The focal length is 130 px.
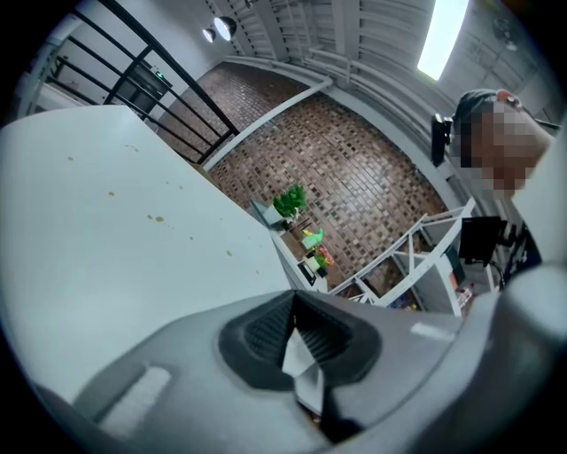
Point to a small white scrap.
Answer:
(300,356)

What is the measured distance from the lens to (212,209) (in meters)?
0.358

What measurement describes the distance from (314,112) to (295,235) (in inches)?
66.21

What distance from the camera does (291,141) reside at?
57.47 inches

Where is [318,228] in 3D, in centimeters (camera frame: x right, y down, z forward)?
(29.4, 4.6, 126.9)

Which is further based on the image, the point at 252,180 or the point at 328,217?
the point at 252,180

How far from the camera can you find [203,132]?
1.970 m

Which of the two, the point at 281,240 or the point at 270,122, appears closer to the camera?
the point at 281,240

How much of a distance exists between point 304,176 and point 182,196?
125.6cm

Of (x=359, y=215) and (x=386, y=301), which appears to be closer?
(x=386, y=301)

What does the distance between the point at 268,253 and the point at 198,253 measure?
0.314m

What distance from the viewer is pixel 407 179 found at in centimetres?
109.0

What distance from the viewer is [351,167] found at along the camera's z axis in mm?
1261

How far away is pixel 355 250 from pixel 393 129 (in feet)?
5.137

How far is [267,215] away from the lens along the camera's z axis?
74.1 centimetres

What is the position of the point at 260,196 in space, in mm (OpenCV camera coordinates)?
(-317, -306, 1463)

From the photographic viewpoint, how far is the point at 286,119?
4.984 feet

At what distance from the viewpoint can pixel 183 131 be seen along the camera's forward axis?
216.1cm
